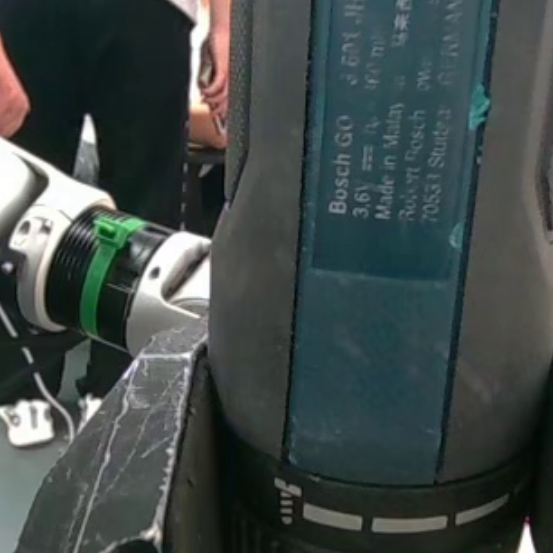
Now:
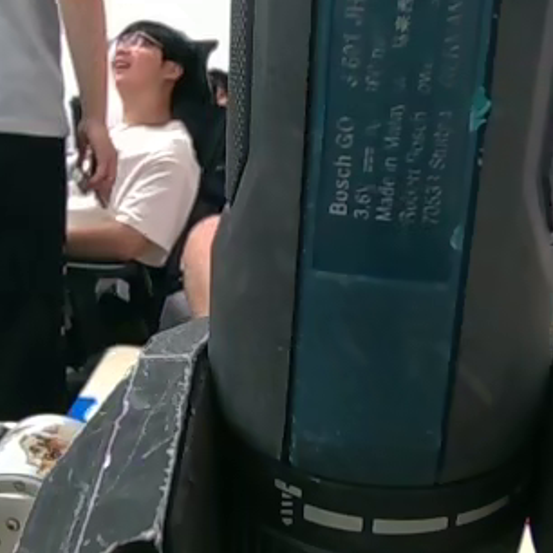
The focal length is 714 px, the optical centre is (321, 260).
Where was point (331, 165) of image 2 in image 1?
moved
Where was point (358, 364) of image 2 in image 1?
moved
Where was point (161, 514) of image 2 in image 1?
on the gripper
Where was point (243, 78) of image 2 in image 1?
on the gripper
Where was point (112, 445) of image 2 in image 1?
on the gripper
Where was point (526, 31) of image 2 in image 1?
on the gripper
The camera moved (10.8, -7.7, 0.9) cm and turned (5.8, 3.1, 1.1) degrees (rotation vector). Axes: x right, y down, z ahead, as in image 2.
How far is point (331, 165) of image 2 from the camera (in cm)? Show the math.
In image 1: it moved, so can't triangulate
Estimated depth ≈ 6.3 cm
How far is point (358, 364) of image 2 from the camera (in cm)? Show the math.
In image 1: it moved, so can't triangulate
Estimated depth ≈ 6.6 cm
